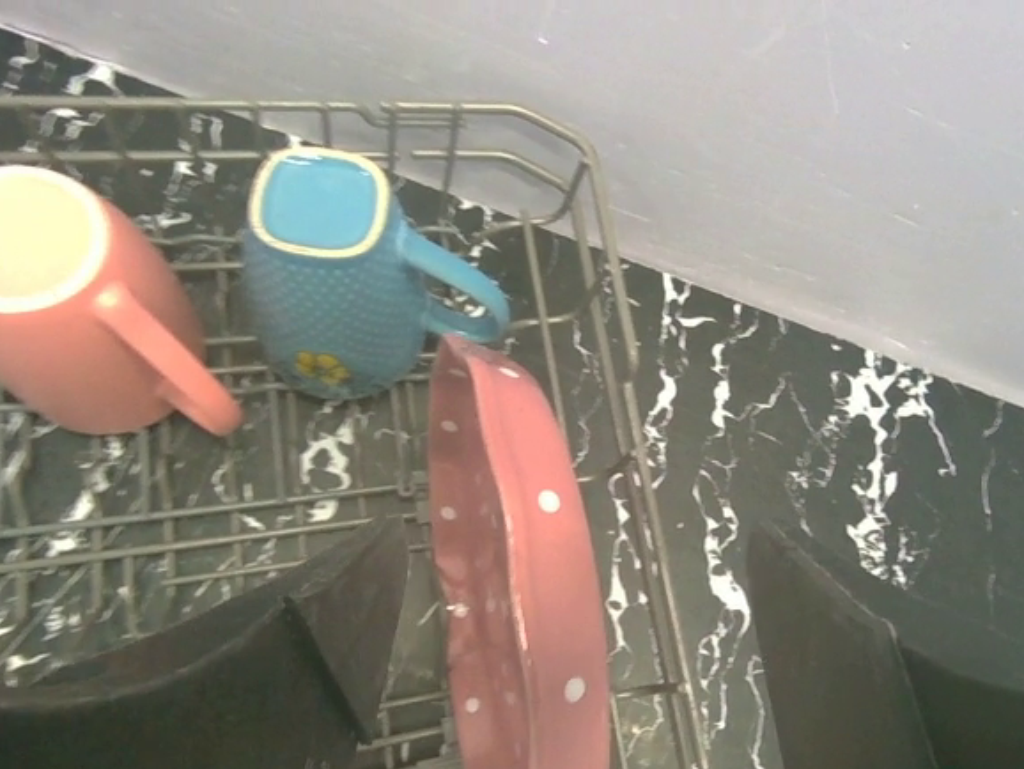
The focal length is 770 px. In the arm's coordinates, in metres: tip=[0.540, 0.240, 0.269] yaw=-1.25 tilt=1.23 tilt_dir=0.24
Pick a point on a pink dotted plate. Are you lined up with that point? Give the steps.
Pink dotted plate: at (514, 553)
Going straight down, the gripper lands at: (511, 567)
Offset right in the picture ~ 0.001 m
Offset up in the picture ~ 0.003 m
Picture right, in the arm's axes = (cos(yaw), sin(yaw)) = (cos(-1.25), sin(-1.25)) = (0.315, -0.949)
Picture up, in the arm's axes = (-sin(yaw), cos(yaw)) = (0.949, 0.315)
Move = offset right * picture right + offset up * picture up = 0.001 * (0.315, -0.949) + 0.003 * (0.949, 0.315) = (0.003, 0.000) m
New position = tip + move = (0.540, 0.240) + (0.003, 0.000) = (0.543, 0.240) m
Distance to move = sqrt(0.003**2 + 0.000**2) = 0.003 m
Lined up (within 0.02 m)? 0.003 < 0.02, so yes
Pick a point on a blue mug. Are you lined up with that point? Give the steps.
Blue mug: at (348, 314)
Going straight down, the gripper lands at: (511, 567)
Offset right in the picture ~ -0.056 m
Offset up in the picture ~ 0.118 m
Picture right, in the arm's axes = (cos(yaw), sin(yaw)) = (cos(-1.25), sin(-1.25)) = (0.315, -0.949)
Picture up, in the arm's axes = (-sin(yaw), cos(yaw)) = (0.949, 0.315)
Move = offset right * picture right + offset up * picture up = -0.056 * (0.315, -0.949) + 0.118 * (0.949, 0.315) = (0.094, 0.090) m
New position = tip + move = (0.540, 0.240) + (0.094, 0.090) = (0.634, 0.330) m
Distance to move = sqrt(0.094**2 + 0.090**2) = 0.130 m
Lined up (within 0.02 m)? 0.130 >= 0.02, so no
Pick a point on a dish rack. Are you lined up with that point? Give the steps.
Dish rack: at (34, 539)
Going straight down, the gripper lands at: (511, 567)
Offset right in the picture ~ -0.188 m
Offset up in the picture ~ 0.039 m
Picture right, in the arm's axes = (cos(yaw), sin(yaw)) = (cos(-1.25), sin(-1.25)) = (0.315, -0.949)
Picture up, in the arm's axes = (-sin(yaw), cos(yaw)) = (0.949, 0.315)
Move = offset right * picture right + offset up * picture up = -0.188 * (0.315, -0.949) + 0.039 * (0.949, 0.315) = (-0.022, 0.191) m
New position = tip + move = (0.540, 0.240) + (-0.022, 0.191) = (0.518, 0.431) m
Distance to move = sqrt((-0.022)**2 + 0.191**2) = 0.192 m
Lined up (within 0.02 m)? 0.192 >= 0.02, so no
